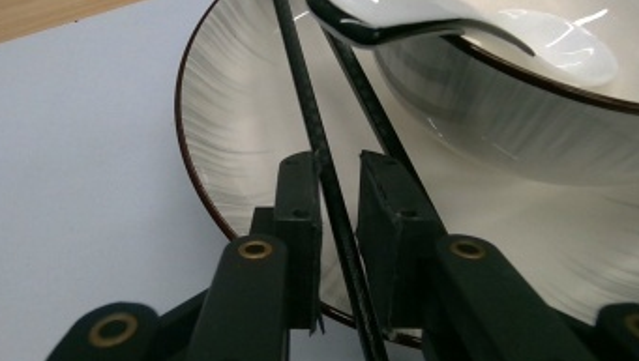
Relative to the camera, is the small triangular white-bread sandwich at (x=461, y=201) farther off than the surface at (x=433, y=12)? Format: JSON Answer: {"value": null}
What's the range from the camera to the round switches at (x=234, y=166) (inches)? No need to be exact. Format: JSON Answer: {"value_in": null}
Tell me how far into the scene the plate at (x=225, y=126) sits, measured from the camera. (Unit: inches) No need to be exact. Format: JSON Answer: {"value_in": 6}
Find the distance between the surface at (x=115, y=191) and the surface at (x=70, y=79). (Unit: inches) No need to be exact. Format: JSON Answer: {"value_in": 3}
